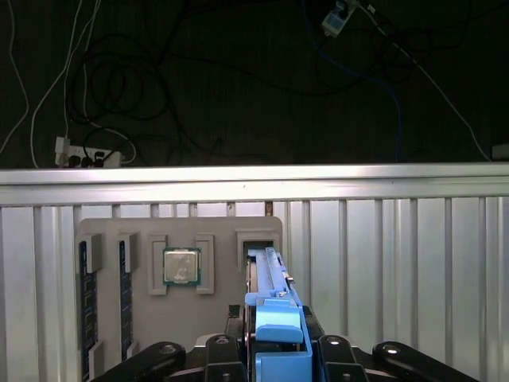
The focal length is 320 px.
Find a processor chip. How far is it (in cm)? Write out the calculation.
Location: (180, 262)
Endpoints: (164, 266), (199, 266)
Span in pixels = 199 - 164 = 35 px
Physical span ~ 3.4 cm
Distance = focal length * physical span / span in pixels = 320 * 3.4 / 35 = 31.1 cm
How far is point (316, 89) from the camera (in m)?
1.171
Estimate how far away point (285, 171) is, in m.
0.335
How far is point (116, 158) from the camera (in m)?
1.142
